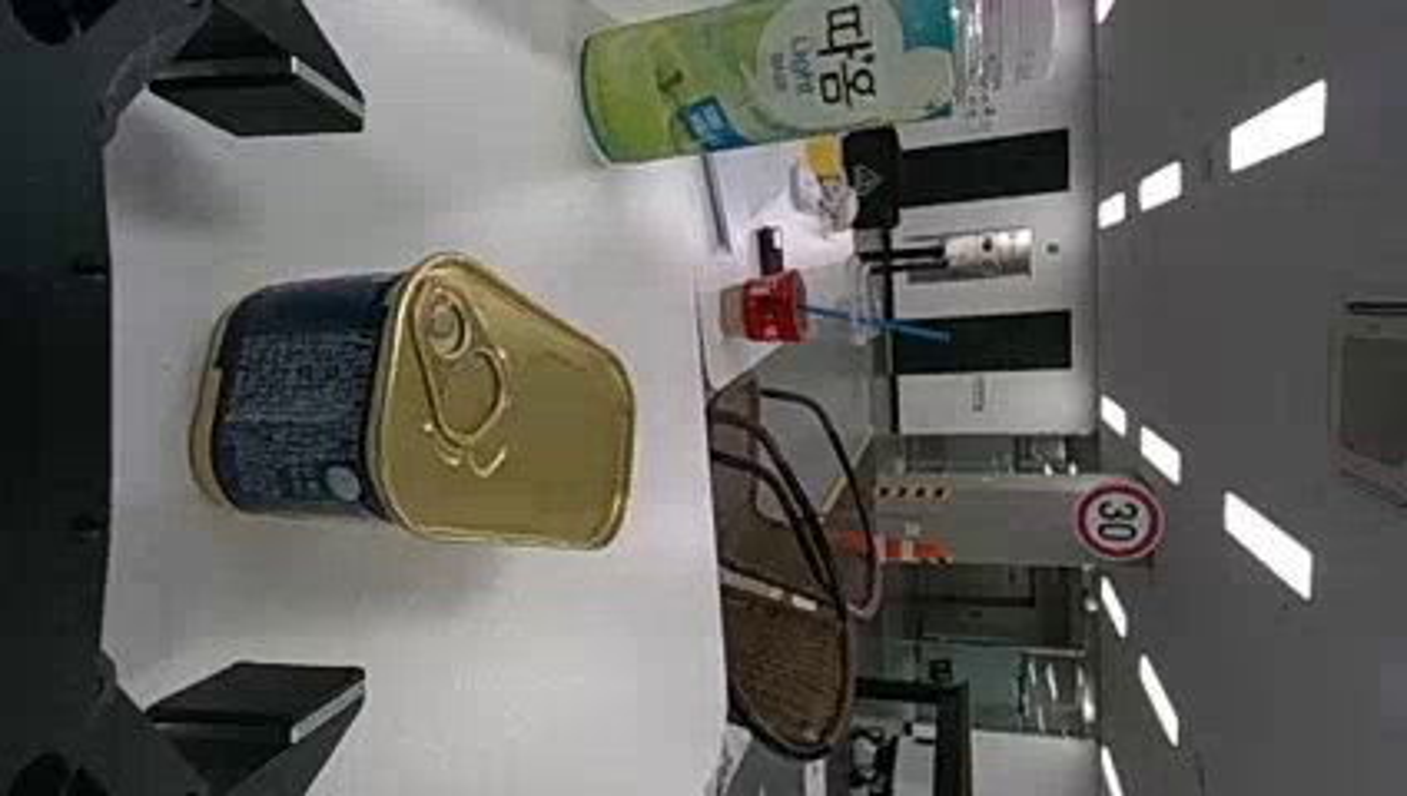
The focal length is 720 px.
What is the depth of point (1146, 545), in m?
3.793
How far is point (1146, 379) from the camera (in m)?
6.087
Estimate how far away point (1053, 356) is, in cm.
797.4
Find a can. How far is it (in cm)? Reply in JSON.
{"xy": [413, 406], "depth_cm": 13.2}
